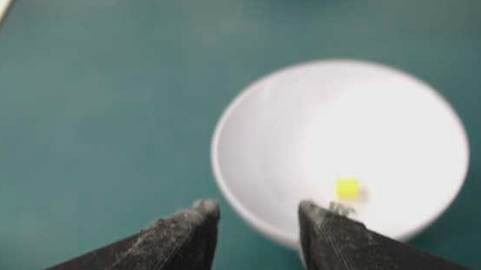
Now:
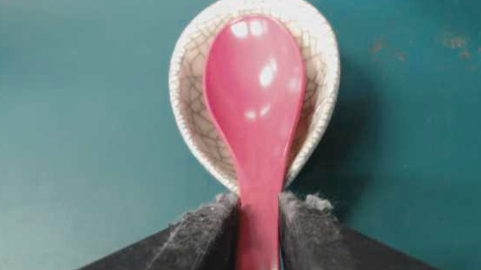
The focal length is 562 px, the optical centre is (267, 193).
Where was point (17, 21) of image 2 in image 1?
[32, 263]
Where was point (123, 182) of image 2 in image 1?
out of view
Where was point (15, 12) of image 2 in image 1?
[31, 254]
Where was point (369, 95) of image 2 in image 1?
out of view
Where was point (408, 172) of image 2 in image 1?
out of view
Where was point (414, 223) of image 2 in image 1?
out of view
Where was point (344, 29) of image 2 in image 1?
out of view
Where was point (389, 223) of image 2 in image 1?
out of view
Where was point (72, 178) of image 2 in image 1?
out of view
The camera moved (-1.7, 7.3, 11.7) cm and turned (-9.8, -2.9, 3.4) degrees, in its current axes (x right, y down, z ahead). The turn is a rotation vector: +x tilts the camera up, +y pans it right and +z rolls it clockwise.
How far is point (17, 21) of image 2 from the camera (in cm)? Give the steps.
Match in image 1: (32, 263)
Lens distortion: small
Without the rotation = (32, 263) rotated by (9.8, 2.9, -3.4) degrees = (68, 179)
Parallax in y = 179 − 21 = 158 px
Pixels from centre = 179 − 193 = -14 px
Depth = (focal length × move down − pixels from centre × move ahead) / parallax = (562 × 7.3 − (-14) × 11.7) / 158 = (4102.6 − (-163.8)) / 158 = 4266.4 / 158 = 27.0 cm
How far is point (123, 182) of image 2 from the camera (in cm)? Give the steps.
Match in image 1: out of view, so can't triangulate
Depth ≈ 21.4 cm
